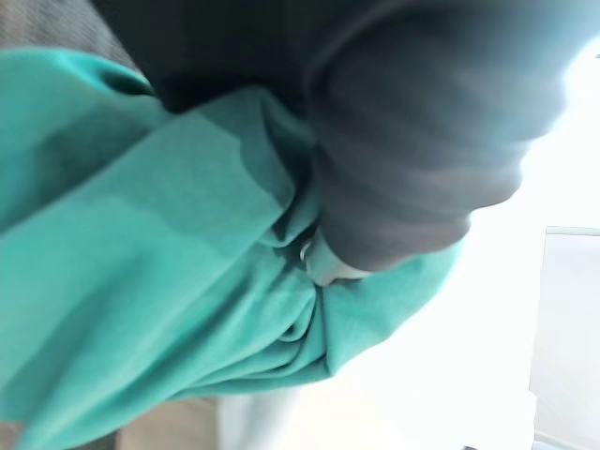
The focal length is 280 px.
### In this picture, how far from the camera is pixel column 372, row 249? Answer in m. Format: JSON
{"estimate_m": 0.10}

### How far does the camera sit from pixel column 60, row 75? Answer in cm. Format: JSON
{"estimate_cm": 9}

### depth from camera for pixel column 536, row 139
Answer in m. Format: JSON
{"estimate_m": 0.07}

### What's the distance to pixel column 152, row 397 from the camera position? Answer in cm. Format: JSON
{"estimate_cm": 10}

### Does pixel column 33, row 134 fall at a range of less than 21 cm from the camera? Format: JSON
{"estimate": true}

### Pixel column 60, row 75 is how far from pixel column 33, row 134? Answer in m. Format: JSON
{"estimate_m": 0.02}

